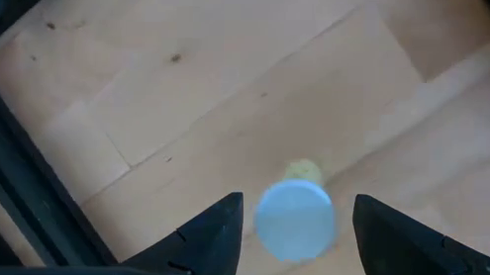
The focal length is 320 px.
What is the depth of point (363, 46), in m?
0.15
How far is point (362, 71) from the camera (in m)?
0.15
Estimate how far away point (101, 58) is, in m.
0.17
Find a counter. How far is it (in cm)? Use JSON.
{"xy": [247, 101], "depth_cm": 16.3}
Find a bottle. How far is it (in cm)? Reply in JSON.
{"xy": [294, 219], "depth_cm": 10.3}
